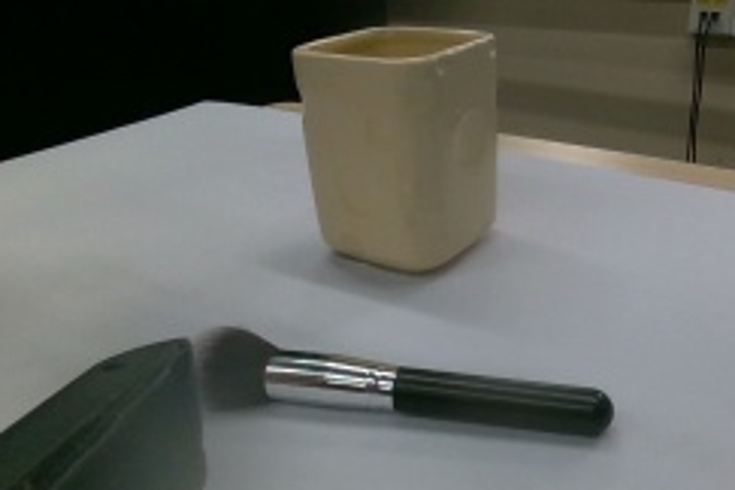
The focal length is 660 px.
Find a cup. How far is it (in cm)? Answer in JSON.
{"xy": [394, 83], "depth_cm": 28.9}
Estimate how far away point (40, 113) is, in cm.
83.2
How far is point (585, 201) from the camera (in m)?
0.419
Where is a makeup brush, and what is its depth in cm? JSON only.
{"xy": [258, 373], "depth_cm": 25.5}
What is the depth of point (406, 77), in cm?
28.8
